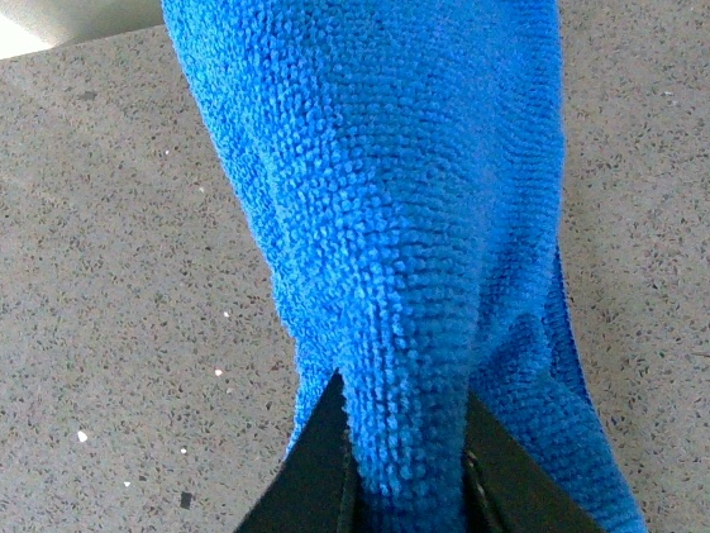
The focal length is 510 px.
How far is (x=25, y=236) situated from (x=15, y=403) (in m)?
0.10

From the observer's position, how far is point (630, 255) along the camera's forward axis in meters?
0.24

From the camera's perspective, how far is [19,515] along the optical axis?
0.27 meters

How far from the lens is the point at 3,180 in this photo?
31.8cm

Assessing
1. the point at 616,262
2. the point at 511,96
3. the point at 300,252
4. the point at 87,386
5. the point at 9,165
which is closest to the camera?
the point at 300,252

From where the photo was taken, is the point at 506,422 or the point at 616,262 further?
the point at 616,262

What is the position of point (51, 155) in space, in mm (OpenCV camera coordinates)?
(-194, -71, 315)

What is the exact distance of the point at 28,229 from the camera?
12.02 inches

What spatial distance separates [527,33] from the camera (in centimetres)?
15.5

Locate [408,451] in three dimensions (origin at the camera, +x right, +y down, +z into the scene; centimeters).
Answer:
(0.7, 2.4, 6.6)

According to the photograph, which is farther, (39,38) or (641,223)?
(39,38)

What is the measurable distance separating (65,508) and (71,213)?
0.17 meters

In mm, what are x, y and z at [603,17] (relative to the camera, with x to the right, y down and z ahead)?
(135, -135, 275)

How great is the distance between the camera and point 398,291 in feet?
0.23

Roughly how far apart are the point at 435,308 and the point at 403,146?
0.087 ft

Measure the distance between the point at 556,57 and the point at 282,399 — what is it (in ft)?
0.63

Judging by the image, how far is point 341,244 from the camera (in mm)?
74

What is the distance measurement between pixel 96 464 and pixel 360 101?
0.870 ft

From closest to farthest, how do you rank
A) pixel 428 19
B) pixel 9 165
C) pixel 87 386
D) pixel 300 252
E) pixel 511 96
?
1. pixel 300 252
2. pixel 428 19
3. pixel 511 96
4. pixel 87 386
5. pixel 9 165

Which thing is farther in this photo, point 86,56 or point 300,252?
point 86,56

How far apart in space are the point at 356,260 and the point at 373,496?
0.03 meters

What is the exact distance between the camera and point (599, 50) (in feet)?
0.89

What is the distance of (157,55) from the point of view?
318mm
